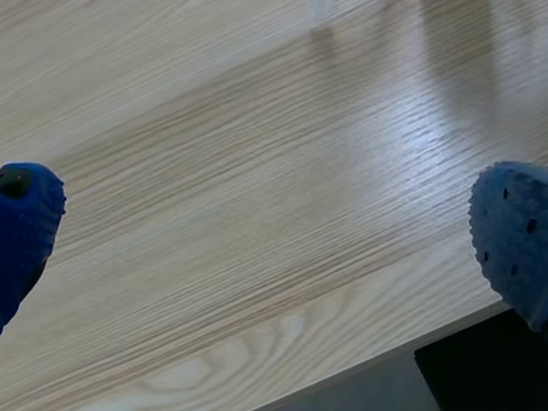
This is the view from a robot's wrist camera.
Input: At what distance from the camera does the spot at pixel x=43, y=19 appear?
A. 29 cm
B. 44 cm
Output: B
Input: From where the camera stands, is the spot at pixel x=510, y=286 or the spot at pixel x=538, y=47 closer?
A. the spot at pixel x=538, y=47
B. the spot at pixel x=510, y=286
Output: B
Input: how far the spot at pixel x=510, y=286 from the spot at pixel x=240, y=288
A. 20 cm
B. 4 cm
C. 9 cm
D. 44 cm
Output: A
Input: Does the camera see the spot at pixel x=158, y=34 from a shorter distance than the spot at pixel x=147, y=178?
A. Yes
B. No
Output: B
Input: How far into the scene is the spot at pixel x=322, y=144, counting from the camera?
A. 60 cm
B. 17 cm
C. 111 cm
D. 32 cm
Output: D
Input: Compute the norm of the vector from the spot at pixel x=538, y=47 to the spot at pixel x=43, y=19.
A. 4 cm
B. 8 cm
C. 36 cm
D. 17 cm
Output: C
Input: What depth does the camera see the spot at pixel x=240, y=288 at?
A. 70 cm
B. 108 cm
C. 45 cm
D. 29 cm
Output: D
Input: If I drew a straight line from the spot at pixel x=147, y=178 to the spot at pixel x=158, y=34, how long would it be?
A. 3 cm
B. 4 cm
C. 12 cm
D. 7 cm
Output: C
